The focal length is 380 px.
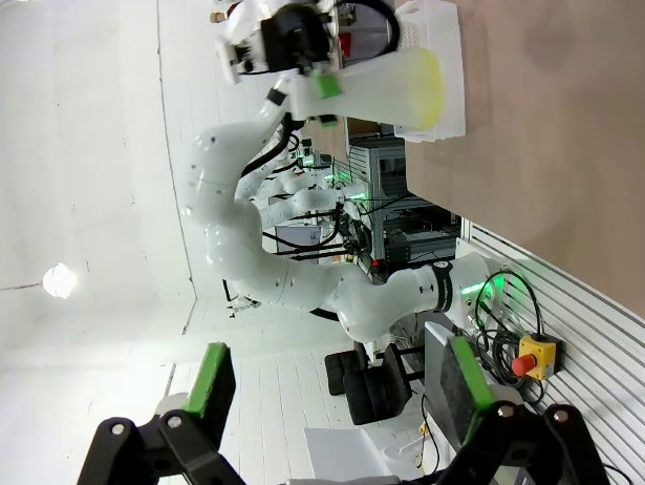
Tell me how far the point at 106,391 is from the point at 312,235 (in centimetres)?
229.4

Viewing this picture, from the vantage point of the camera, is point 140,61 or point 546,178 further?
point 140,61

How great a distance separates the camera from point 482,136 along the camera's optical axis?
62.6 centimetres

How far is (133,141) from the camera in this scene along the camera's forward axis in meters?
3.618

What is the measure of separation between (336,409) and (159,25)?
4.074 m

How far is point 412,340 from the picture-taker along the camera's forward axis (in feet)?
10.772

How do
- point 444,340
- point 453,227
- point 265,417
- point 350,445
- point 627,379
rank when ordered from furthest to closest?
point 265,417 → point 453,227 → point 350,445 → point 444,340 → point 627,379

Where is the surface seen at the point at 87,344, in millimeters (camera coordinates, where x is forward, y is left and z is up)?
(3424, 2515, -1092)

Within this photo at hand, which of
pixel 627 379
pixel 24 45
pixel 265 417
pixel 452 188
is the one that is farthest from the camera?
pixel 24 45

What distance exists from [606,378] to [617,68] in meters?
0.508

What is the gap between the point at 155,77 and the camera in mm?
3477

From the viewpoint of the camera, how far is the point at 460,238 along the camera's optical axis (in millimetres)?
1019

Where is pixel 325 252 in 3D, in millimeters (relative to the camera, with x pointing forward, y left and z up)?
(2646, -22, -69)

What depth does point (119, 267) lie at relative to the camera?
3.934 metres

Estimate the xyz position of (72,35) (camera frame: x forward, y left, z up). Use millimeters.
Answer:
(3075, 2739, 2280)

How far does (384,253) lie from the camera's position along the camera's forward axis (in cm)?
206.2

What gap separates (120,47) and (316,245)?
3.053 metres

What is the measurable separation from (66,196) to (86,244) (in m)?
0.593

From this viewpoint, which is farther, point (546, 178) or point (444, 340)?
point (444, 340)

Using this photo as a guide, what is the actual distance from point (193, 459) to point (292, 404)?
297.7cm

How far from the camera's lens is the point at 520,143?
0.524 metres

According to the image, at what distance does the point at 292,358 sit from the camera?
334.8cm

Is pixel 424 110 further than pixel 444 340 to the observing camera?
No
